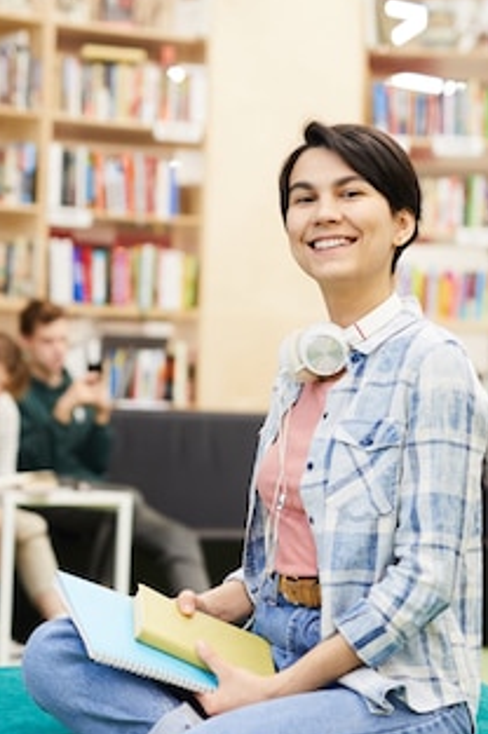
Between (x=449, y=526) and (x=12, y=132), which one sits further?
(x=12, y=132)

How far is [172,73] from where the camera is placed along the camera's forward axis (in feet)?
25.0

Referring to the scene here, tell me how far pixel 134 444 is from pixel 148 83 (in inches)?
67.1

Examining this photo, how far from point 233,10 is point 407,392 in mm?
5687

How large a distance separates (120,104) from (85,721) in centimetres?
576

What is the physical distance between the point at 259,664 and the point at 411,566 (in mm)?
285

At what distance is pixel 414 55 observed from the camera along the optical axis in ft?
26.0

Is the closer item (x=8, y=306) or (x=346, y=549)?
(x=346, y=549)

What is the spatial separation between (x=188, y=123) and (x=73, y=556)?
7.46 feet

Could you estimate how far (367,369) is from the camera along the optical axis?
221 cm

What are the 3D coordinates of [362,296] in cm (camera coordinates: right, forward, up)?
(16, 228, 9)

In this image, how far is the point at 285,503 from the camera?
227 centimetres

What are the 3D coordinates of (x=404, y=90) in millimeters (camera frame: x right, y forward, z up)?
(731, 8005, 1258)

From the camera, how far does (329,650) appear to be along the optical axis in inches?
81.4

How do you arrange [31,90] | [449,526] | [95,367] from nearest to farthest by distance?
[449,526] → [95,367] → [31,90]

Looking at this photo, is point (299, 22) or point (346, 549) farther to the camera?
point (299, 22)

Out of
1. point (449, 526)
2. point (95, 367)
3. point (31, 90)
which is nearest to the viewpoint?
point (449, 526)

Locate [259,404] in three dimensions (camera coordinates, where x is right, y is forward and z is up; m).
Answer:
(0.07, 7.65, -0.17)

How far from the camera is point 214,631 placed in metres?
2.23

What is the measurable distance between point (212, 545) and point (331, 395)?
169 inches

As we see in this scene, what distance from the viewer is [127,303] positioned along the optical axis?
763 cm

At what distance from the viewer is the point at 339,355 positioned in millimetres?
2253

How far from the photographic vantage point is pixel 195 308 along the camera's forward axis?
302 inches
